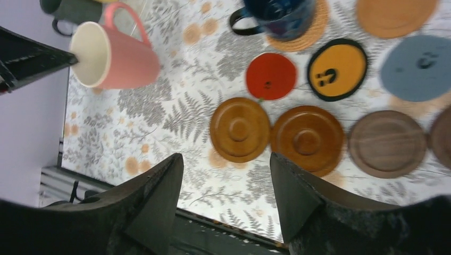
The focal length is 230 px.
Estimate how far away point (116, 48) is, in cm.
28.4
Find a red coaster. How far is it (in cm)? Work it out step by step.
Position in the image: (270, 76)
Opposite edges: (245, 76), (296, 76)
Apparent size = 296 − 245 = 51 px
Actual size ≈ 8.2 cm
Depth = focal length × actual size / apparent size = 230 × 8.2 / 51 = 37.0 cm
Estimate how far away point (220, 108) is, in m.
0.398
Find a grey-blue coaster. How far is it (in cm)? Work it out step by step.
Position in the image: (419, 68)
Opposite edges: (415, 35), (415, 101)
Apparent size = 101 − 35 = 66 px
Actual size ≈ 8.5 cm
Depth = focal length × actual size / apparent size = 230 × 8.5 / 66 = 29.6 cm
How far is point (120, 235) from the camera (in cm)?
6.5
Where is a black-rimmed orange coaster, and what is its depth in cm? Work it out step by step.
Position in the image: (337, 69)
Opposite edges: (322, 47), (354, 93)
Apparent size = √((354 − 322)² + (93 − 47)²) = 56 px
Actual size ≈ 8.1 cm
Depth = focal length × actual size / apparent size = 230 × 8.1 / 56 = 33.3 cm
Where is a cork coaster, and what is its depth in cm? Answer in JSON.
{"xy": [316, 33], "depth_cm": 34.0}
